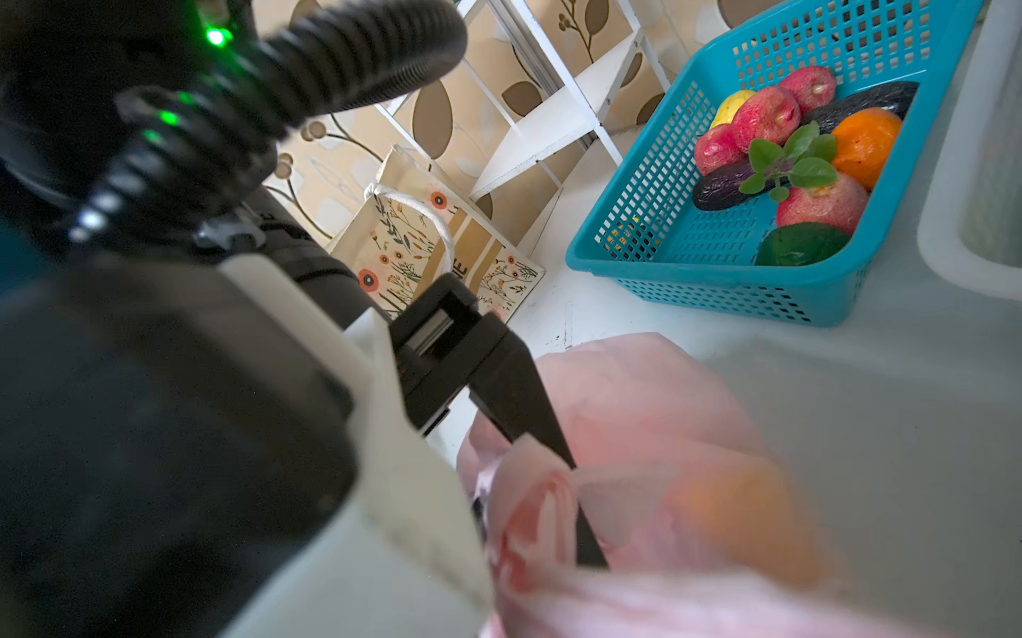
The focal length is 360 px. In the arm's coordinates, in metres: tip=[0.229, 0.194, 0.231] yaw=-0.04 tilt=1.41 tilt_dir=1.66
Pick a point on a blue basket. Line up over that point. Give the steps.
Blue basket: at (676, 251)
Spot straight below the gripper: below the image
Error right in the image ~ 0.072 m
Error up in the image ~ 0.338 m
Image right, in the arm's axes = (cos(yaw), sin(yaw)) = (cos(-0.04), sin(-0.04)) = (0.999, -0.040)
Image up, in the arm's axes = (-sin(yaw), cos(yaw)) = (0.040, 0.999)
Move = error right * image right + error up * image up = 0.072 * (0.999, -0.040) + 0.338 * (0.040, 0.999) = (0.085, 0.335) m
Goal = tip + move = (0.229, 0.194) + (0.085, 0.335) = (0.314, 0.529) m
Length of the move = sqrt(0.085**2 + 0.335**2) = 0.346 m
Lined up to begin with (within 0.02 m)? 0.346 >= 0.02, so no
